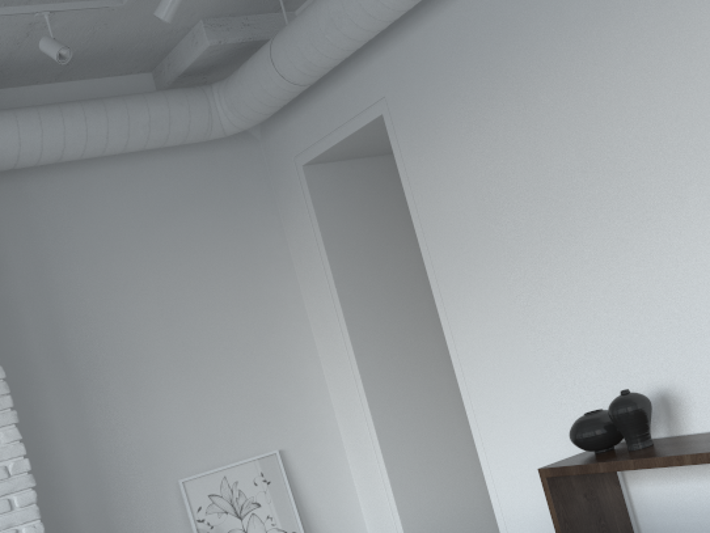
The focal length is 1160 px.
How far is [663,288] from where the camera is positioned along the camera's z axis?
4570 mm

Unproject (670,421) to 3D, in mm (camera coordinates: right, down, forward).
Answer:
(1276, 626, 4668)

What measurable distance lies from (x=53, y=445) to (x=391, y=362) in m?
1.98

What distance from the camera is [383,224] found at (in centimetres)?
701

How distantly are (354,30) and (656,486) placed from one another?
8.01 ft

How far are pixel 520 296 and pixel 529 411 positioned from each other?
0.56 m

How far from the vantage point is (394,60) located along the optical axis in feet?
19.1

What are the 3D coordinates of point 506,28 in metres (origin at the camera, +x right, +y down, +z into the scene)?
(0.66, -1.03, 5.07)

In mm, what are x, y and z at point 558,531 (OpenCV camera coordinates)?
(838, 1088, 4726)

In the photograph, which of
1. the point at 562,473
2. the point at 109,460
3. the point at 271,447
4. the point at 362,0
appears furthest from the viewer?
the point at 271,447

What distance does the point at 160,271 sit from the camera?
668 centimetres

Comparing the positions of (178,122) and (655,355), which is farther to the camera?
(178,122)

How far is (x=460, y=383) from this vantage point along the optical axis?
587 centimetres

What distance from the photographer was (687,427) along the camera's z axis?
15.1ft

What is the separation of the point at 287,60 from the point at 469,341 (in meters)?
1.67

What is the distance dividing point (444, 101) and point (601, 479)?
6.28 feet

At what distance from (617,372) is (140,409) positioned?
111 inches

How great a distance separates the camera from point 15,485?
5461mm

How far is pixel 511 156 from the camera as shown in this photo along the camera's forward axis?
205 inches

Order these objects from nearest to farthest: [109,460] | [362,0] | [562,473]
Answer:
1. [562,473]
2. [362,0]
3. [109,460]

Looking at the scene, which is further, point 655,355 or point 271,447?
point 271,447

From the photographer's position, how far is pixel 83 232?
651 cm

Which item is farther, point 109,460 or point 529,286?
point 109,460
